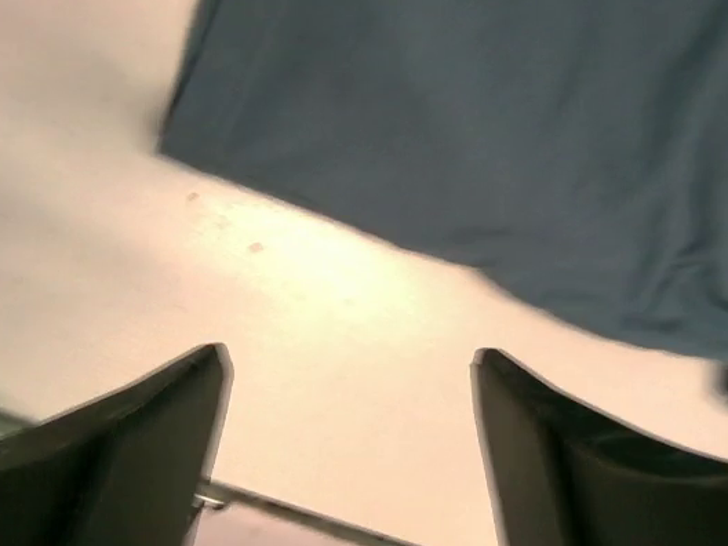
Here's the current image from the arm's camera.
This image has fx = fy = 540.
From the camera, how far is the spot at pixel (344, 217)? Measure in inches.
9.6 inches
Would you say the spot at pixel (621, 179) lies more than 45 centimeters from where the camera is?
No
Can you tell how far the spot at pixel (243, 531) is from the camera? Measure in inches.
12.8 inches
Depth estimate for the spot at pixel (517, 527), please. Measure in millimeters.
106 millimeters
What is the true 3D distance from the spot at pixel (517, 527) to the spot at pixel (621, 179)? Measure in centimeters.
21.0 centimeters
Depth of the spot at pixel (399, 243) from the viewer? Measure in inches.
10.1 inches
